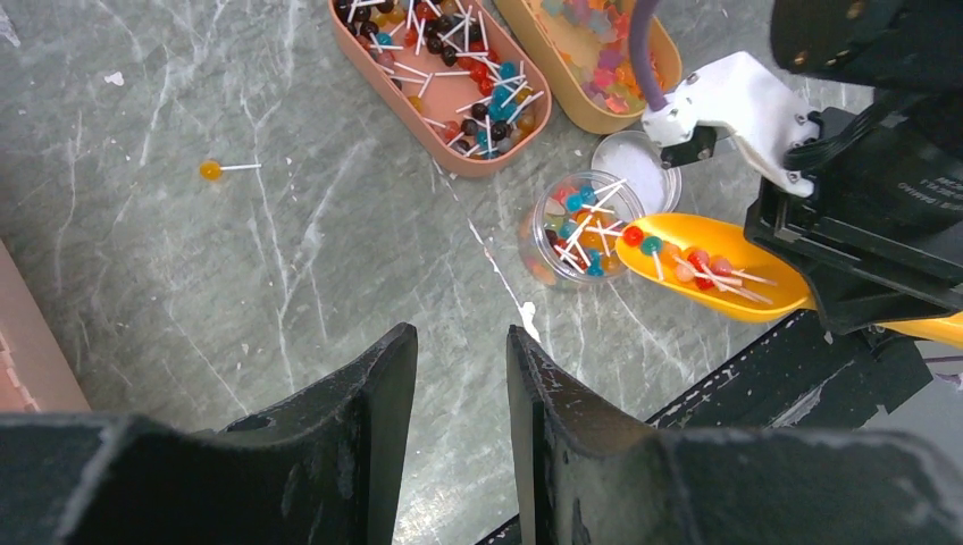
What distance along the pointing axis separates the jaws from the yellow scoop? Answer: 155 millimetres
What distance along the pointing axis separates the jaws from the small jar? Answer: 153 millimetres
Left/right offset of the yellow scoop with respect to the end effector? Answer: right: 143 millimetres
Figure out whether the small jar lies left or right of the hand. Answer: right
